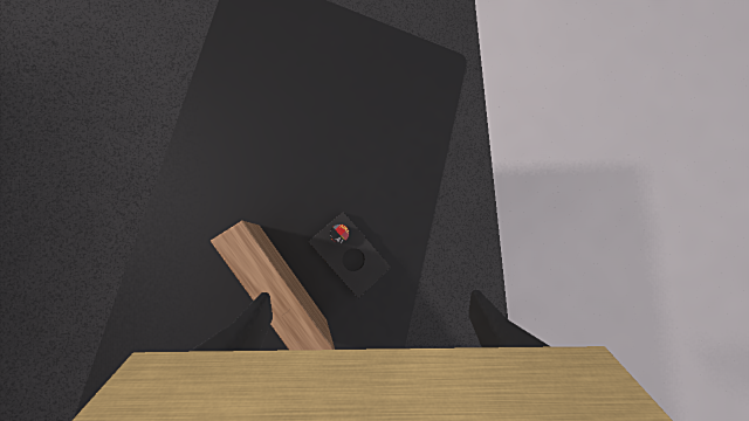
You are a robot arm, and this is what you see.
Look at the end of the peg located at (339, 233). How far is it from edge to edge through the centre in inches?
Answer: 0.7
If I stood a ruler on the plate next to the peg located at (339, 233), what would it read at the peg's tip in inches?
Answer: 0.5
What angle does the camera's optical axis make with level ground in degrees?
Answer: 76
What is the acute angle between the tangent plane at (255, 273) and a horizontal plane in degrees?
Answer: 0
